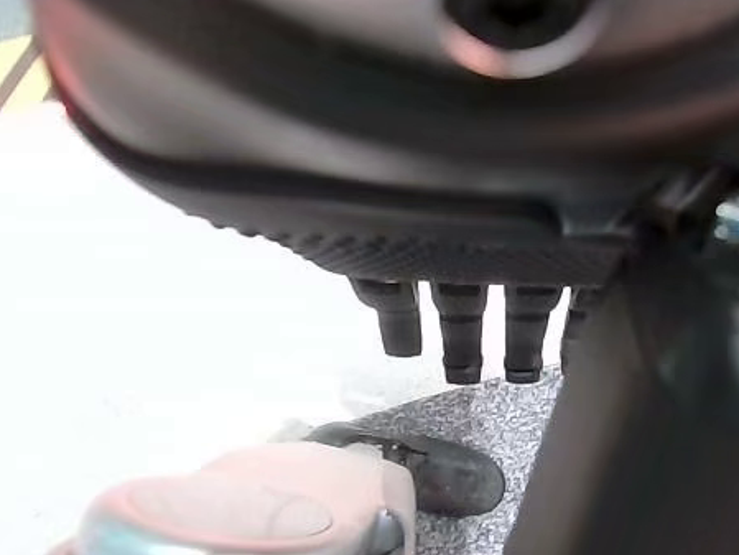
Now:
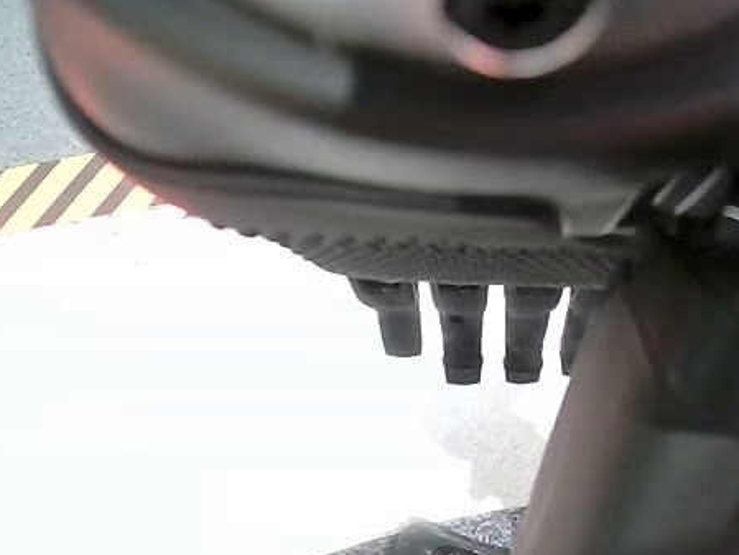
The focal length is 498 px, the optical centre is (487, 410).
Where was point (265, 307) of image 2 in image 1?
[124, 213]
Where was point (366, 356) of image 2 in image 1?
[246, 256]
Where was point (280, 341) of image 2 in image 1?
[147, 249]
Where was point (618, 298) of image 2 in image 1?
on the gripper
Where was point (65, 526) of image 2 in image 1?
out of view
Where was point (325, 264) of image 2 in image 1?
on the gripper
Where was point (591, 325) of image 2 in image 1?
on the gripper
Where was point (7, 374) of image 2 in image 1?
out of view
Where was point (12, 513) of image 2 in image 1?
out of view
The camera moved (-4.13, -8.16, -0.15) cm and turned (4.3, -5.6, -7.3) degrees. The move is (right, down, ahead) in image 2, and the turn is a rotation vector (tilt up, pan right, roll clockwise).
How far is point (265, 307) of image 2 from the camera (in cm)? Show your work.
Match in image 1: (124, 213)
Lens distortion: small
With the camera's turn undone = (124, 213) rotated by (-4.3, 5.6, 7.3) degrees = (225, 228)
Shift in y = 228 − 307 = -79 px
Pixels from centre = 228 − 410 = -182 px
Depth = (focal length × move down − pixels from centre × move ahead) ÷ shift = (498 × (-8.16) − (-182) × (-0.15)) ÷ (-79) = (-4063.68 − 27.3) ÷ (-79) = -4090.98 ÷ (-79) = 51.8 cm
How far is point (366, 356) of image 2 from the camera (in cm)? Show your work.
Match in image 1: (246, 256)
Lens distortion: small
With the camera's turn undone = (246, 256) rotated by (-4.3, 5.6, 7.3) degrees = (325, 277)
Shift in y = 277 − 356 = -79 px
Pixels from centre = 277 − 410 = -133 px
Depth = (focal length × move down − pixels from centre × move ahead) ÷ shift = (498 × (-8.16) − (-133) × (-0.15)) ÷ (-79) = (-4063.68 − 19.95) ÷ (-79) = -4083.63 ÷ (-79) = 51.7 cm
